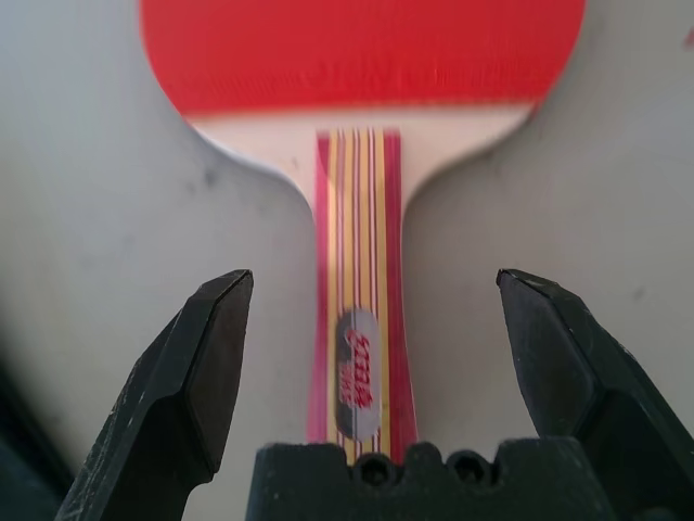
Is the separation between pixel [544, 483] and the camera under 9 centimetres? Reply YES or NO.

YES

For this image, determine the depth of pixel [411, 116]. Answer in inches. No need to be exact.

around 5 inches

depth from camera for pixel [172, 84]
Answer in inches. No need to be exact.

around 5 inches

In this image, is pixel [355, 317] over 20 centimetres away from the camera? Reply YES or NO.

NO

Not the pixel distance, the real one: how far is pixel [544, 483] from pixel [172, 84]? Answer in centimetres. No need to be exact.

around 14 centimetres

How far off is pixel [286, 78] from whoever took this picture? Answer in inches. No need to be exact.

around 5 inches

